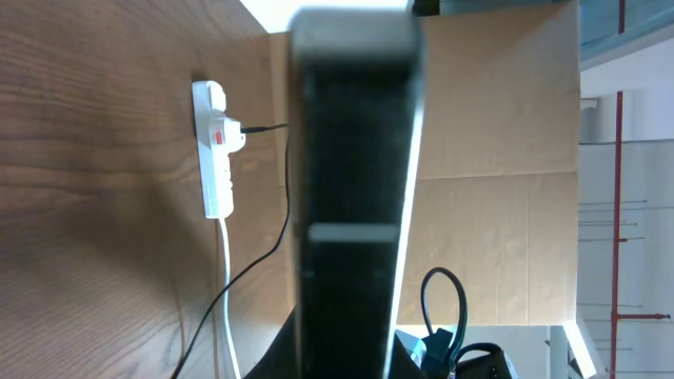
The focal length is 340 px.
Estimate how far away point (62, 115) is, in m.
0.284
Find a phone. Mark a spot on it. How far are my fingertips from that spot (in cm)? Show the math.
Where the fingertips would meet: pixel (336, 310), depth ≈ 9.5 cm
Phone: pixel (353, 179), depth ≈ 4.7 cm
Ahead = object depth - fingertip depth = 4.7 - 9.5 = -4.8 cm
Right of the fingertips ≈ 0.3 cm
Down from the fingertips ≈ -3.5 cm
Straight-line distance = √(ahead² + right² + down²) = √((-4.8)² + 0.3² + (-3.5)²) = 5.9 cm
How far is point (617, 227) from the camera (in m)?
3.139
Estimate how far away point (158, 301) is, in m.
0.403
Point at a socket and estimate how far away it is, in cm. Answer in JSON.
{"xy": [213, 148], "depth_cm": 50.8}
